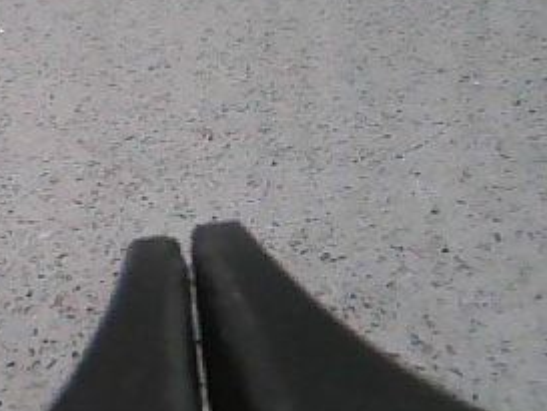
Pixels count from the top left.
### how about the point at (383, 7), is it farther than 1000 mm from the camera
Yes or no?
No.

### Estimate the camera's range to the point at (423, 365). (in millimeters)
244 mm.

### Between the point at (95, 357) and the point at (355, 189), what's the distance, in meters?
0.225 m.

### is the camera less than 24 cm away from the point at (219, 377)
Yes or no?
Yes.

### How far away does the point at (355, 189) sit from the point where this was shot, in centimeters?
30.6 cm.

